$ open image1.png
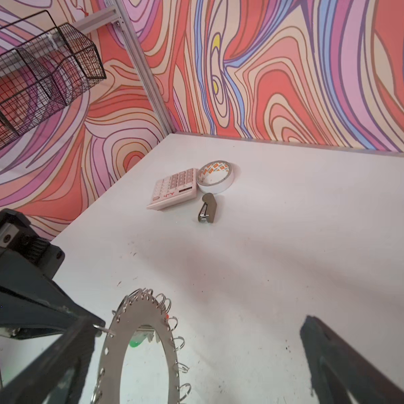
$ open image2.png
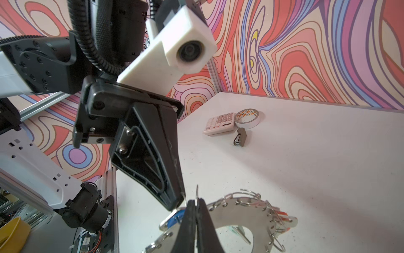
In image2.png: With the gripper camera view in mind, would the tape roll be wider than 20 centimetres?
no
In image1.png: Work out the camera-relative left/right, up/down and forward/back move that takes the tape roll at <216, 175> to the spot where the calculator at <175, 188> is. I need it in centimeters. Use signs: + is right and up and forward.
-9.8, -2.8, 0.9
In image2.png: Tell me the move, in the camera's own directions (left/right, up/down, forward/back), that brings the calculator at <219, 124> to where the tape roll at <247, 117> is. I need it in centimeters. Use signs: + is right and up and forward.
9.9, 2.4, -3.5
